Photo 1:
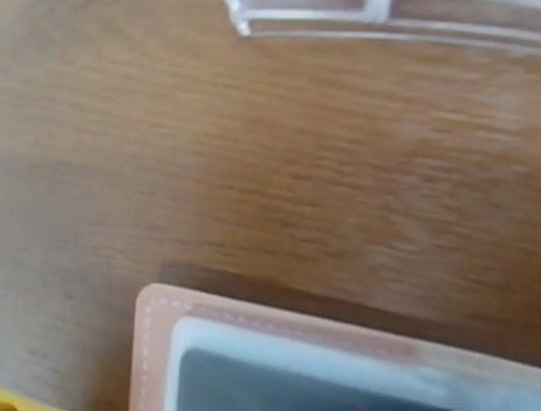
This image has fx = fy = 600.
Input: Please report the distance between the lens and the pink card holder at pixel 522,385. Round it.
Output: 4 in
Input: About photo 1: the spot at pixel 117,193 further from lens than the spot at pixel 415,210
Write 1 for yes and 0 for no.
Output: 1
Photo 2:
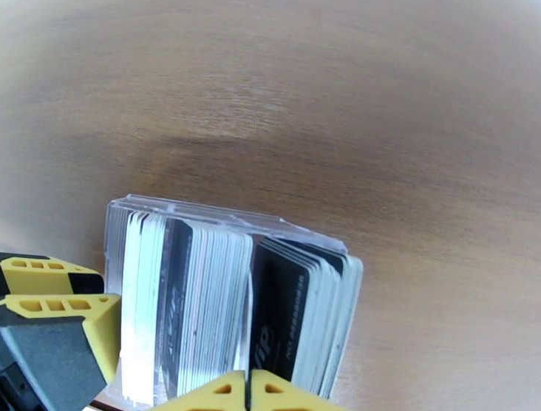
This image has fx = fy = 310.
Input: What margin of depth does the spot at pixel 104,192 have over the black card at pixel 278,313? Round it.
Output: 3 in
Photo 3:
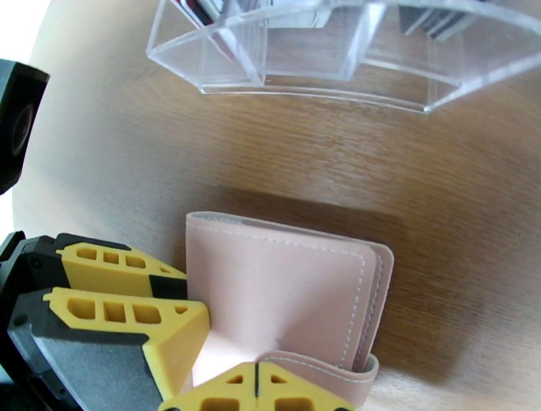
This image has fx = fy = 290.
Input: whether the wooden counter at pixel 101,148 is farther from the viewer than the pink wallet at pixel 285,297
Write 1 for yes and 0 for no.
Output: 1
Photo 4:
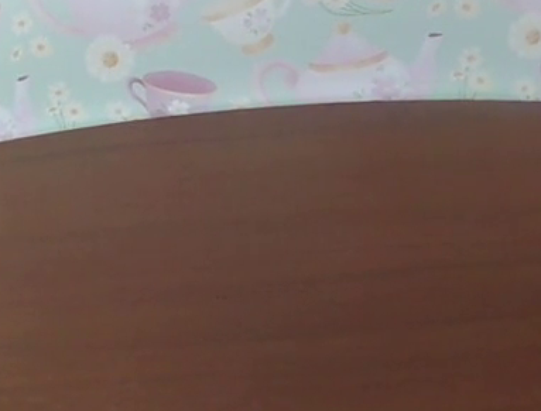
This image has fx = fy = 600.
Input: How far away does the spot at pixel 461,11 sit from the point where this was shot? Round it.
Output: 16 in
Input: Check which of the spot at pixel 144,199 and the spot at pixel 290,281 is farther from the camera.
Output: the spot at pixel 144,199
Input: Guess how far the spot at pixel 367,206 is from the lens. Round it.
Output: 12 in
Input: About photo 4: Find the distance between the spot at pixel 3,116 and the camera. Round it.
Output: 18 in
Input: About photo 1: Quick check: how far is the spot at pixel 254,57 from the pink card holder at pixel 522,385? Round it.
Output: 3 in
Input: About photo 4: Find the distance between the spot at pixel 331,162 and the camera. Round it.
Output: 14 in
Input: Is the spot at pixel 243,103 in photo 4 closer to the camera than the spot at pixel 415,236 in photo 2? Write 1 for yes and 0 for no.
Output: 0
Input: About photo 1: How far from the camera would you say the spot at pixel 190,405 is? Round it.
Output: 5 in
